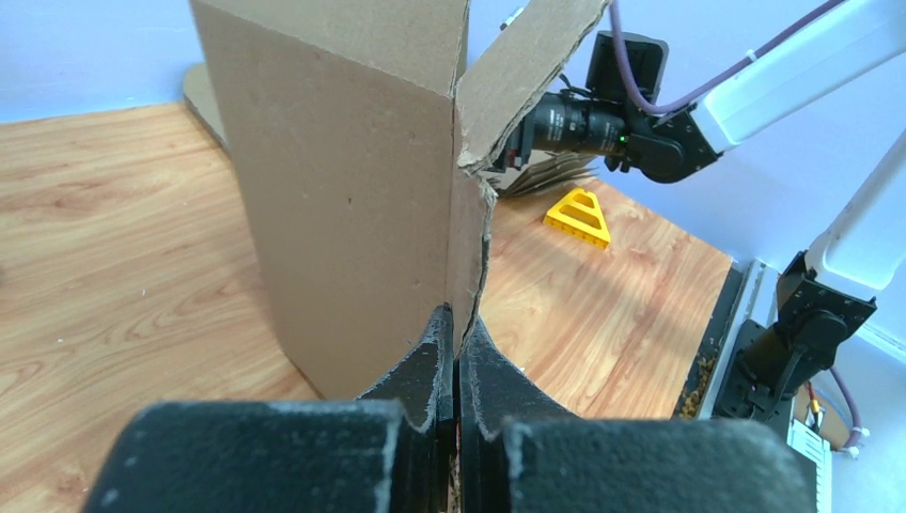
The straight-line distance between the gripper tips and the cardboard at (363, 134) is 69 mm.
